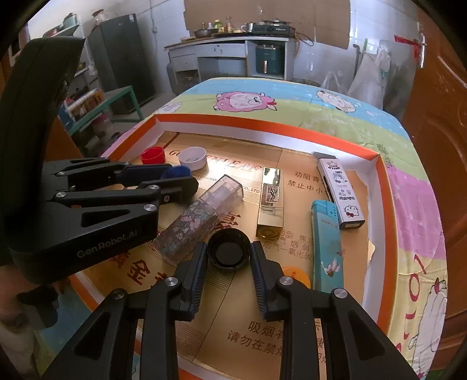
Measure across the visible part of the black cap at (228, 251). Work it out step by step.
Actual size ≈ 3.0 cm
Endpoints: (228, 228), (228, 271)
Size in the image = 271 - 228 = 43 px
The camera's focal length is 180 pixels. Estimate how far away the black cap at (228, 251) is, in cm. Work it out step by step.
Distance = focal length * actual size / size in the image = 180 * 3.0 / 43 = 12.6 cm
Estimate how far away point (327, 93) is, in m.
0.318
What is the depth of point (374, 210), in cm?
12.8
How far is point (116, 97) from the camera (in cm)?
101.2
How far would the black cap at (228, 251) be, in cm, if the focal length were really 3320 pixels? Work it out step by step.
Distance = focal length * actual size / size in the image = 3320 * 3.0 / 43 = 231.6 cm
